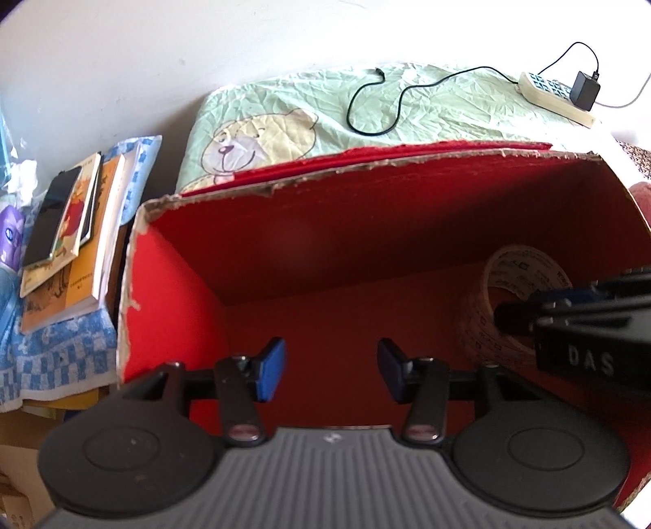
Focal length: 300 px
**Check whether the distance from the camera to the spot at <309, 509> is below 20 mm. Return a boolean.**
false

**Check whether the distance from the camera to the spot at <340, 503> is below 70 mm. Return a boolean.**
true

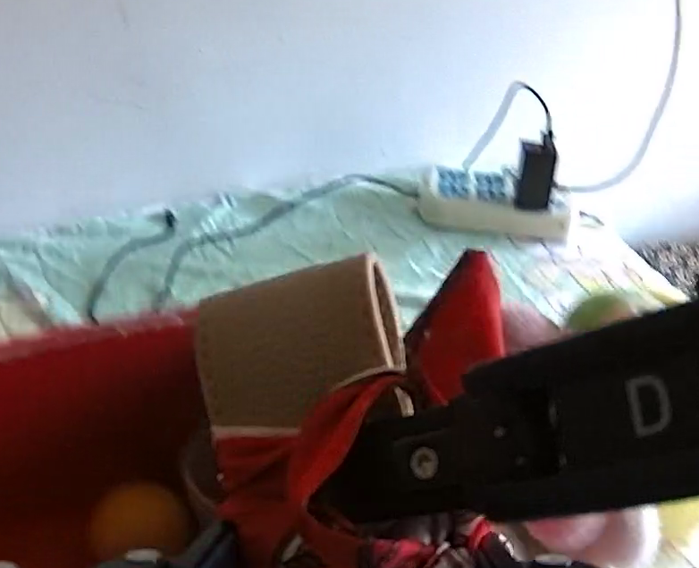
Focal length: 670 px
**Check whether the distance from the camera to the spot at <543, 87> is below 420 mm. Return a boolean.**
false

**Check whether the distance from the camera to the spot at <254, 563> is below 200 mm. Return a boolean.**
true

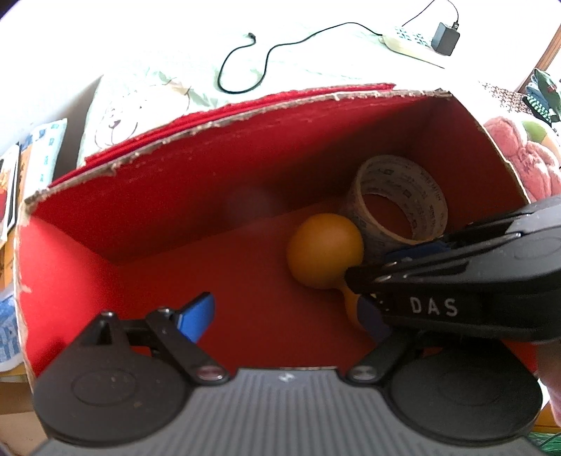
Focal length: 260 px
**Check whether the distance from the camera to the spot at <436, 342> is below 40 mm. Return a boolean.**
false

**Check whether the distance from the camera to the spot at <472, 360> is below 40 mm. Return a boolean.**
false

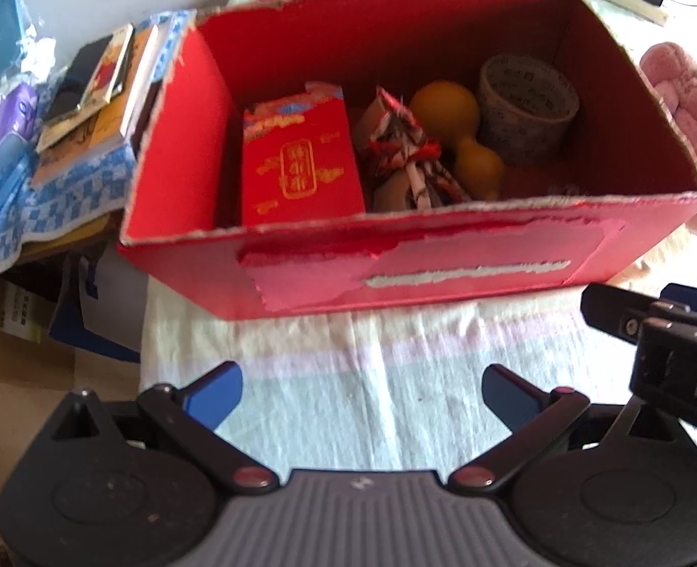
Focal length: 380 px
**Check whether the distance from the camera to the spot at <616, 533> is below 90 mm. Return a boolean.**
true

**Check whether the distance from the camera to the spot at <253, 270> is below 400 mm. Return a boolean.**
true

